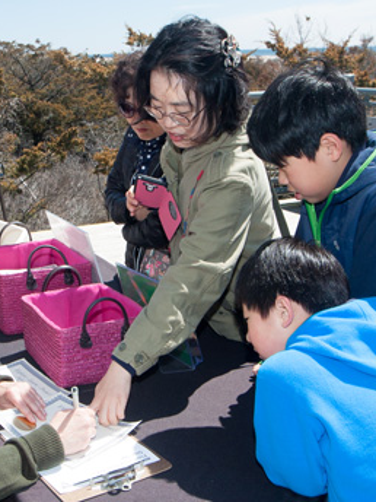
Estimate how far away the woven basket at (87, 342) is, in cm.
168.0
